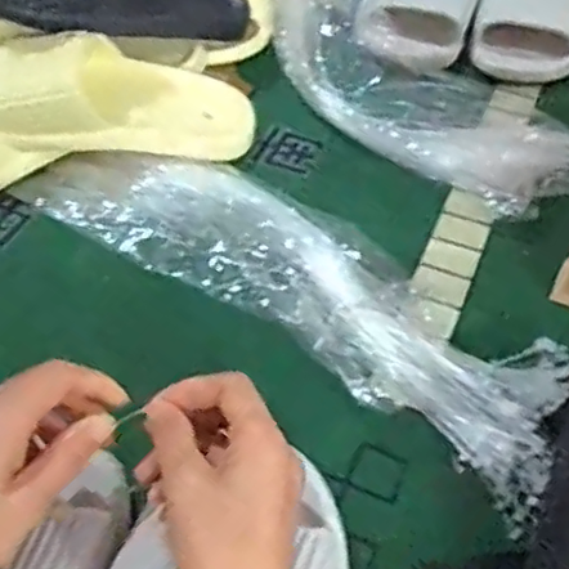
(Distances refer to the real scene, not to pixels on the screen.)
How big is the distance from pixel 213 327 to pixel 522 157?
0.906 ft

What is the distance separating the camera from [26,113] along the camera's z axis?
582 mm

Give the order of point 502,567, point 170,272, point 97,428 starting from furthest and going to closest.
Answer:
point 170,272 → point 502,567 → point 97,428

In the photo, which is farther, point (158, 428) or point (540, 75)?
point (540, 75)

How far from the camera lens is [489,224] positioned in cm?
62.9

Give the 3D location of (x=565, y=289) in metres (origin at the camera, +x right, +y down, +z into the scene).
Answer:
(0.193, 0.003, 0.563)

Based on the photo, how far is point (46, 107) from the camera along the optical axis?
1.928 feet

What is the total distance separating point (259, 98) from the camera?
0.723 meters

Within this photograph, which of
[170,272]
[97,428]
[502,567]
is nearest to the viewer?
[97,428]

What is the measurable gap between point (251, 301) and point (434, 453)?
157mm

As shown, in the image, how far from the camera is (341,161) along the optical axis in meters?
0.672

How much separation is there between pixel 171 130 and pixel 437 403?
31.7 cm

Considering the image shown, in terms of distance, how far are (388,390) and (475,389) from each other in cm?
5.3

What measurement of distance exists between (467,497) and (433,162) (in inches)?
10.87

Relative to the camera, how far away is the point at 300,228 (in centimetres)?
58.5

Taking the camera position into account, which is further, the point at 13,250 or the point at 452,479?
the point at 13,250

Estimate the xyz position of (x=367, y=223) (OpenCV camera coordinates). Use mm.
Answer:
(63, -47, 615)

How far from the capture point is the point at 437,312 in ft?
1.849

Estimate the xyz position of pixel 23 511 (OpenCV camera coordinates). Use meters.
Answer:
(-0.117, 0.102, 0.363)

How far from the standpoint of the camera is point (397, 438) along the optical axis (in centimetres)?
49.4

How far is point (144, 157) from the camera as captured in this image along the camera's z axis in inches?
25.72

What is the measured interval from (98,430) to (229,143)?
337 mm
